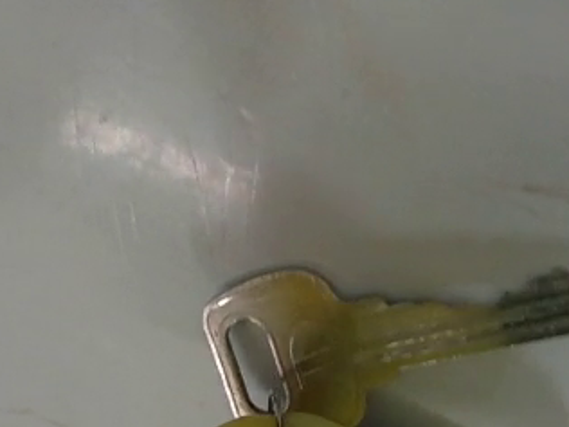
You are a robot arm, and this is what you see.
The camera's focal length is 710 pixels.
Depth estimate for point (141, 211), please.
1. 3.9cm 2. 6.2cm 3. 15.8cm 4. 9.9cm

4. 9.9cm

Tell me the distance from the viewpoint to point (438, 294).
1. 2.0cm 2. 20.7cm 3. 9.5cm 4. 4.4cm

3. 9.5cm

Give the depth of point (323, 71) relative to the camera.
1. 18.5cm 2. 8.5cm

2. 8.5cm

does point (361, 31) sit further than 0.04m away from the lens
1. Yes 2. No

1. Yes

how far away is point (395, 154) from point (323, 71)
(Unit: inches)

0.5in

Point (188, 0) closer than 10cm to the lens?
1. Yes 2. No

1. Yes

